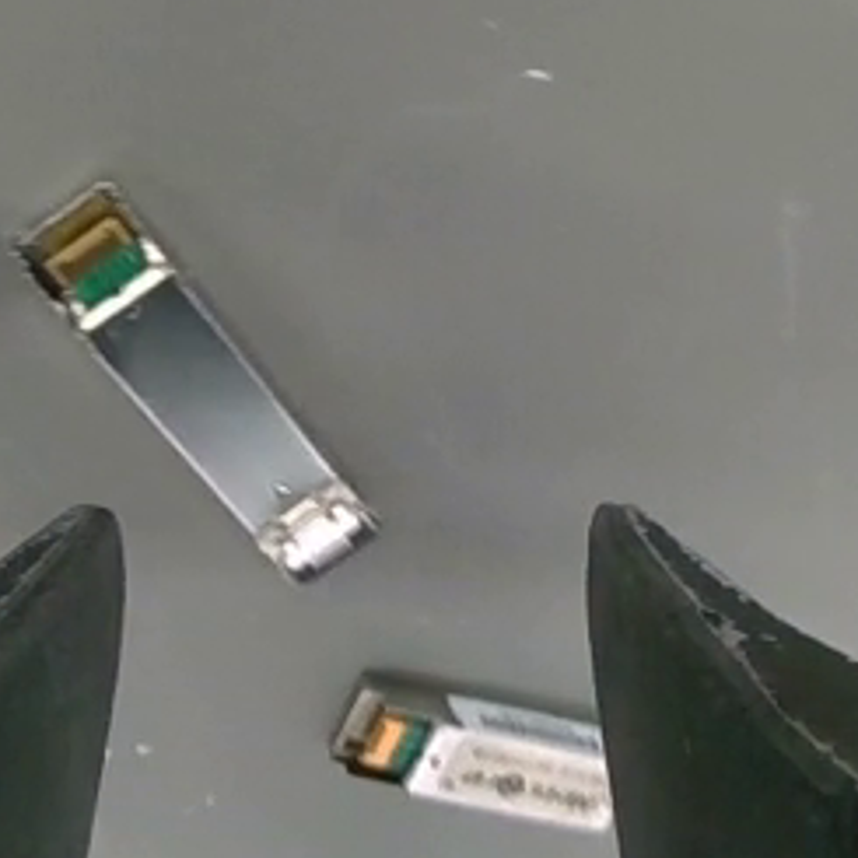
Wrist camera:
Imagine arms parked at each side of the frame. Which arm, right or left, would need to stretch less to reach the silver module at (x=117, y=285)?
left

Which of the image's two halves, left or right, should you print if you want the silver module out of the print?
right

